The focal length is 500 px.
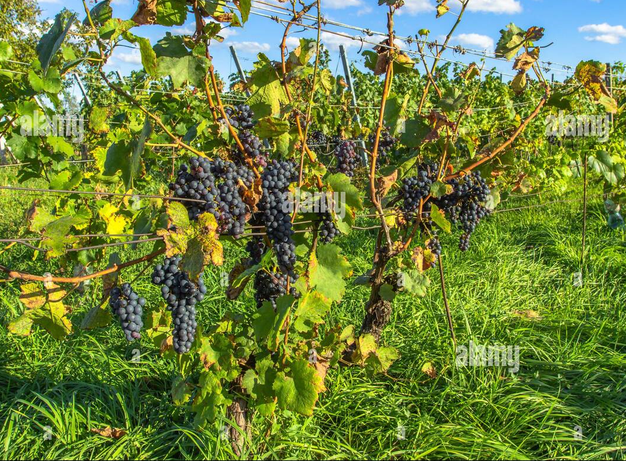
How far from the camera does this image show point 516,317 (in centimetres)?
327

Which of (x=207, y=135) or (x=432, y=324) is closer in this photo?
(x=207, y=135)

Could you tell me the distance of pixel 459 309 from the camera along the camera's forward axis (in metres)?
3.27

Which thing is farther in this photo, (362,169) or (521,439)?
(362,169)

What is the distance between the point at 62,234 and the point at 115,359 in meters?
1.34

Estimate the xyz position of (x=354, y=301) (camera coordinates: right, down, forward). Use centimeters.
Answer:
(29, 49, 343)

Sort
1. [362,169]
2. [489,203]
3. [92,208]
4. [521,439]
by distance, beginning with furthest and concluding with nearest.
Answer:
[362,169] → [92,208] → [489,203] → [521,439]

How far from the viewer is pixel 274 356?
2.00 metres

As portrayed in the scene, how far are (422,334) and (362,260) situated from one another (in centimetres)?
134

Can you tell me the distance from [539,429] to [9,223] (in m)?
5.81

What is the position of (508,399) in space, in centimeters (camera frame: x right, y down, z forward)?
(94, 81, 240)

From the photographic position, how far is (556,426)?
2.23m

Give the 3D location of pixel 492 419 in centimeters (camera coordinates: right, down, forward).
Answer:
(84, 88, 233)

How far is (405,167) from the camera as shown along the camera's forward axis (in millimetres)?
2191

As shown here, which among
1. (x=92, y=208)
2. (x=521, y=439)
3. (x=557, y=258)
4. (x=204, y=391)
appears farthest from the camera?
(x=557, y=258)

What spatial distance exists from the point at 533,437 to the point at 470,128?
3434mm

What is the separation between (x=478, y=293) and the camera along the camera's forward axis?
3.61 meters

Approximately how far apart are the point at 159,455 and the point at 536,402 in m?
1.75

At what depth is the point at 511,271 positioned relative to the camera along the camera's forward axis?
3.97 metres

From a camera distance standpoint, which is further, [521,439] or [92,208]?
[92,208]

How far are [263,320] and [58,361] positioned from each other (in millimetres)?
1660

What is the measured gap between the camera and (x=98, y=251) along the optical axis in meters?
2.29

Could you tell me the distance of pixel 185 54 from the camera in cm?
151
